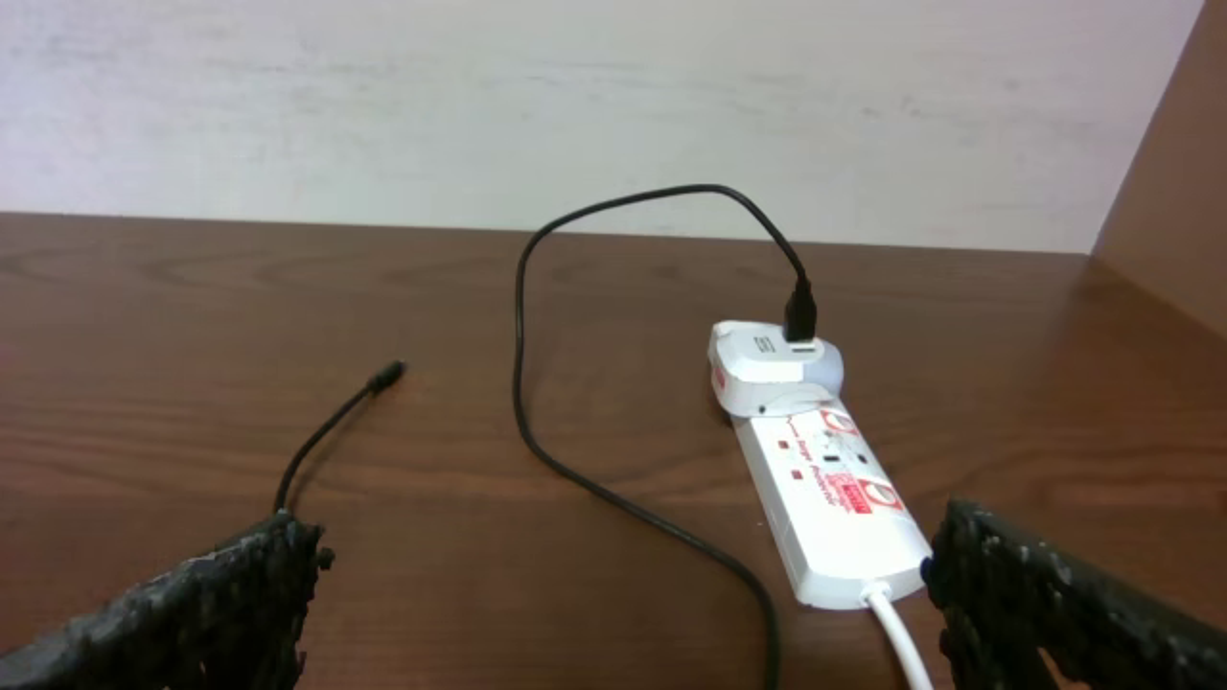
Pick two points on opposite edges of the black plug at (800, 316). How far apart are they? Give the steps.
True size: about 3.5 cm
Endpoints: (800, 278), (800, 340)
Apparent size = 340 - 278 = 62 px
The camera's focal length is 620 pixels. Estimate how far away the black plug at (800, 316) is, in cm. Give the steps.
Distance = focal length * true size / apparent size = 620 * 3.5 / 62 = 35.0 cm
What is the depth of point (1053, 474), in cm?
35.4
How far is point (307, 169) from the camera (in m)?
0.563
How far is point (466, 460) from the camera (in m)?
0.337
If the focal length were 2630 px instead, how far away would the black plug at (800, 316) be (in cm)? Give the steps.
Distance = focal length * true size / apparent size = 2630 * 3.5 / 62 = 148.5 cm
